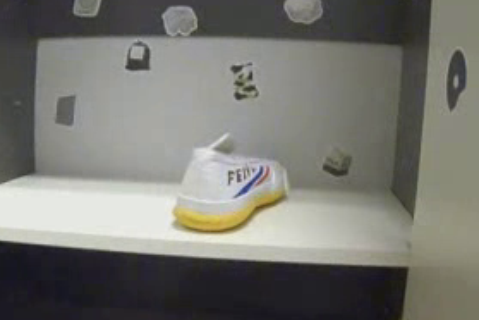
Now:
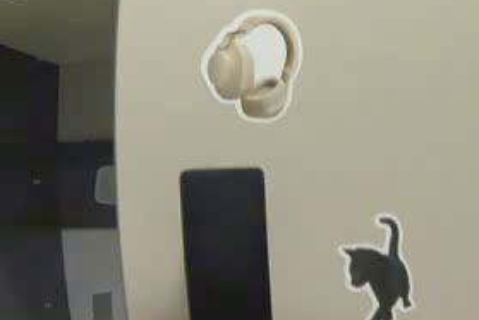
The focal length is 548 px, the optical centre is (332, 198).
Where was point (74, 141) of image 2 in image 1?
out of view
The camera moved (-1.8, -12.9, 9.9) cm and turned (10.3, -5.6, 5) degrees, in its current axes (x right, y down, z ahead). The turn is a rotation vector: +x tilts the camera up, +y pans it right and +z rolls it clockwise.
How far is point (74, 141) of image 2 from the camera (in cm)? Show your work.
Same point in image 1: out of view, so can't triangulate
Depth by eye ≈ 62.1 cm
